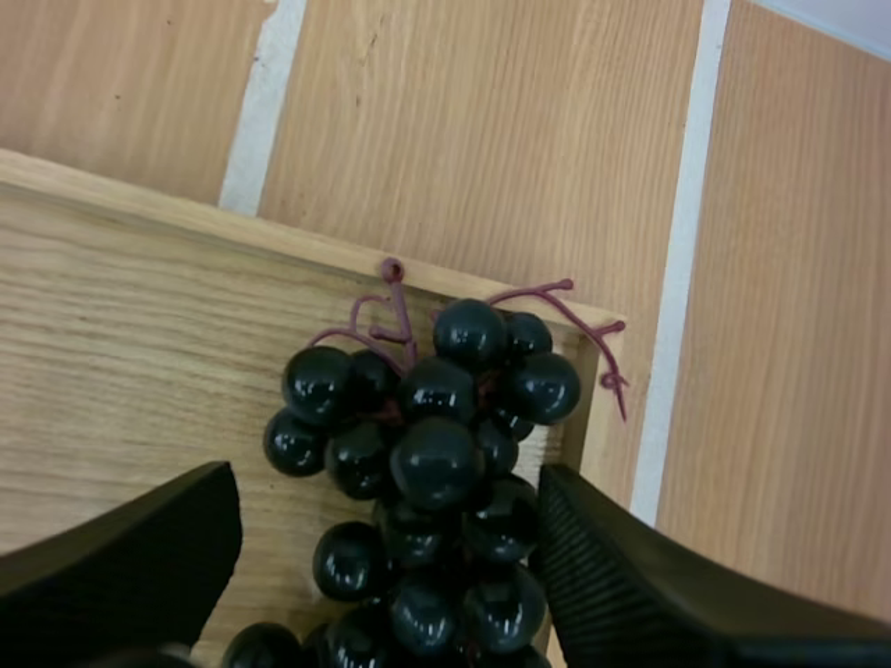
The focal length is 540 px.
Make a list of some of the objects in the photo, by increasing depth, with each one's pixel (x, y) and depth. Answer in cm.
1. black grape bunch: [439, 575]; 13.7 cm
2. wooden tray: [148, 337]; 15.7 cm

